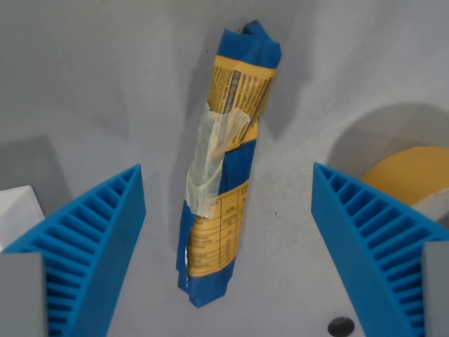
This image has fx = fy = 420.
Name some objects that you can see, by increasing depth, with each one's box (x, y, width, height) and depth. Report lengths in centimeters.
blue and yellow wrapper: [177, 22, 104, 286], 18.8 cm
orange round object: [362, 146, 87, 60], 21.5 cm

